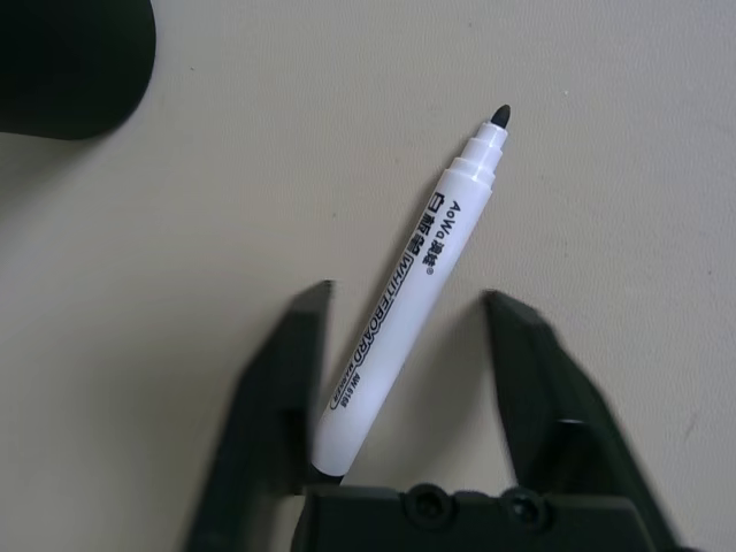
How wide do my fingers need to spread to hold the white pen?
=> Approximately 14 millimetres.
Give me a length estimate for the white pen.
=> Approximately 119 millimetres.
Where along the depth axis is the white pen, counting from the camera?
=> Approximately 126 millimetres.
